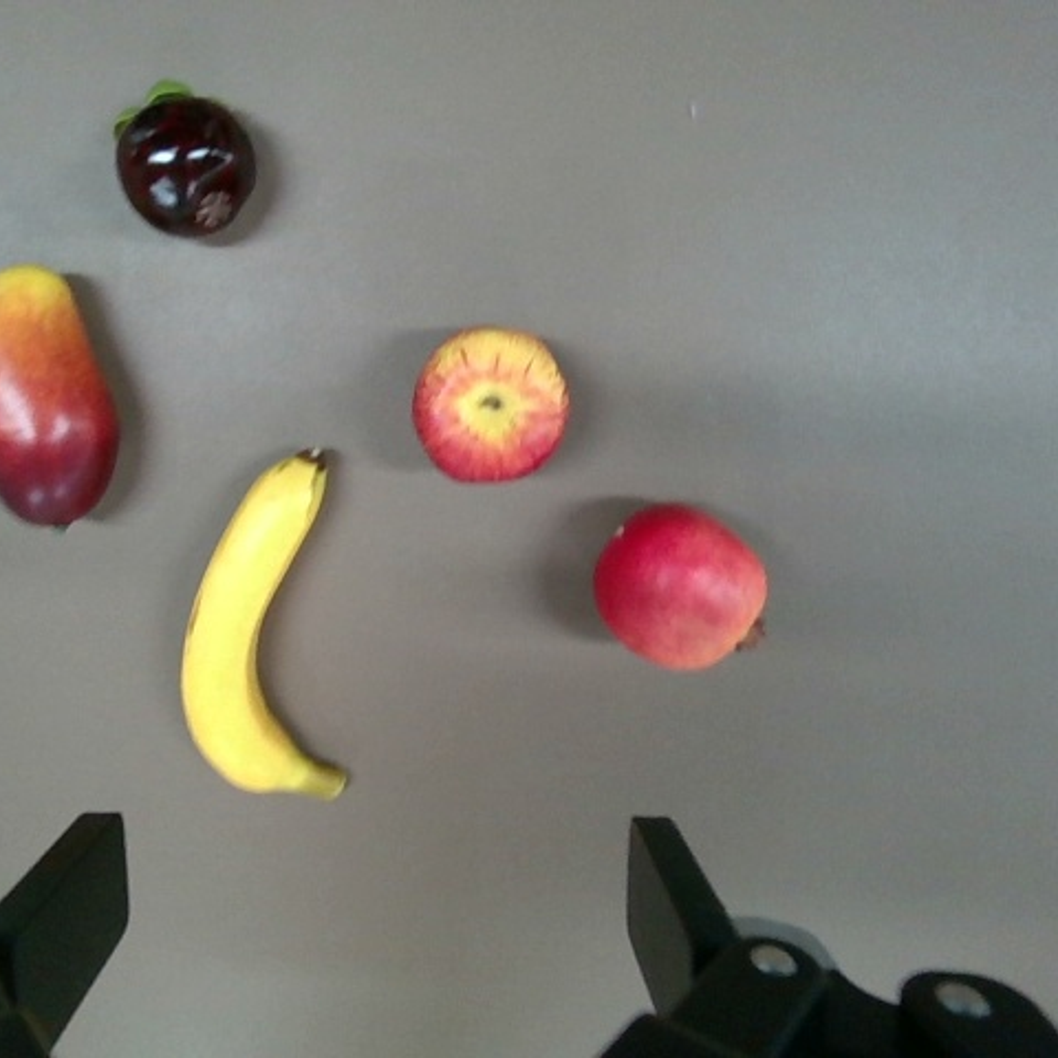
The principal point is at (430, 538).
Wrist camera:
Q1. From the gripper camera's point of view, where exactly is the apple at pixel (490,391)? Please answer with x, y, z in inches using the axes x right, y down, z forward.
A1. (1.0, -2.5, 14.5)

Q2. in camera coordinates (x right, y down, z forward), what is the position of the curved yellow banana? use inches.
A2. (-3.9, 3.8, 17.2)

